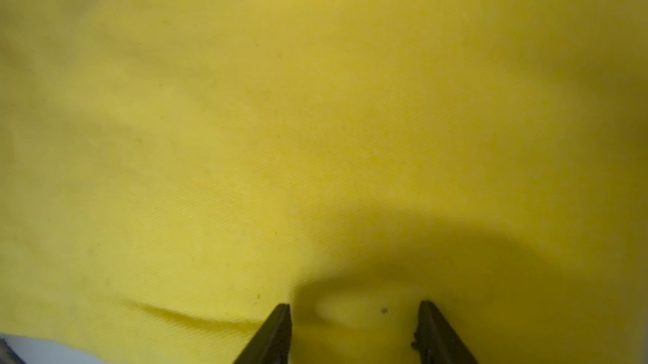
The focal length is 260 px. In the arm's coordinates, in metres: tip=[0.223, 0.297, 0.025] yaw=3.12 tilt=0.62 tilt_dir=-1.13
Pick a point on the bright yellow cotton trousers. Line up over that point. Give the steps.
Bright yellow cotton trousers: pixel (347, 135)
Going straight down, the gripper lands at: (353, 317)
Gap right in the image: about -0.002 m
Gap up in the image: about 0.065 m
Image right, in the arm's axes = (cos(yaw), sin(yaw)) = (cos(3.12), sin(3.12)) = (-1.000, 0.022)
Image up, in the arm's axes = (-sin(yaw), cos(yaw)) = (-0.022, -1.000)
Move = gap right * image right + gap up * image up = -0.002 * (-1.000, 0.022) + 0.065 * (-0.022, -1.000) = (0.001, -0.065) m
Goal = tip + move = (0.223, 0.297) + (0.001, -0.065) = (0.224, 0.232) m
Distance to move = sqrt(0.001^2 + (-0.065)^2) = 0.065 m
Lined up before moving (within 0.02 m)? 0.065 >= 0.02, so no
